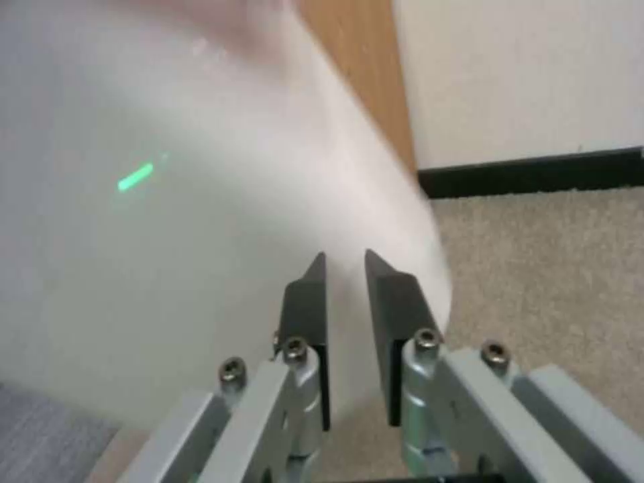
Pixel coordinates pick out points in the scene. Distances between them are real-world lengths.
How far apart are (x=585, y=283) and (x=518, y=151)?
252mm

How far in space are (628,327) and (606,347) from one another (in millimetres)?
39

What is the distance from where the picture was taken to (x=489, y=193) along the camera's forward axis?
2.055 feet

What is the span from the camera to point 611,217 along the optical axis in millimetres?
503

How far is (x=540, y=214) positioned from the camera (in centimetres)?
55.5

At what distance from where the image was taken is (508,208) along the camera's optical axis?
0.588m

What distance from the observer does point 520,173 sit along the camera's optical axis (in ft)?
1.961

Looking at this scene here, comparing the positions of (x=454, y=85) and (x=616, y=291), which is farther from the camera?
(x=454, y=85)

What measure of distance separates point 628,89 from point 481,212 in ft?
0.861

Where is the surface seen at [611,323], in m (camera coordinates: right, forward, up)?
(0.368, 0.408, -0.074)

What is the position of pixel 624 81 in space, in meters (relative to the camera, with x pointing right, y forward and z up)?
(0.491, 0.522, 0.199)

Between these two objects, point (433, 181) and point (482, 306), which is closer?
point (482, 306)

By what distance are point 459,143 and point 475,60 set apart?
0.127 m

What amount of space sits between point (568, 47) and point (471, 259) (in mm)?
303

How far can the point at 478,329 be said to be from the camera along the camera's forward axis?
465 millimetres

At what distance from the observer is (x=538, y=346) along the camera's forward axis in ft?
1.380

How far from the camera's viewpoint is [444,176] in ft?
2.143

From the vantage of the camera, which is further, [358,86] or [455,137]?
[455,137]

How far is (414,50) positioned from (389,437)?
508 millimetres

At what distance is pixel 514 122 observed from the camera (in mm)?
613

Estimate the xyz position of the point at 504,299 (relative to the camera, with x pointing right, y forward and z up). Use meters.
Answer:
(0.270, 0.480, -0.061)
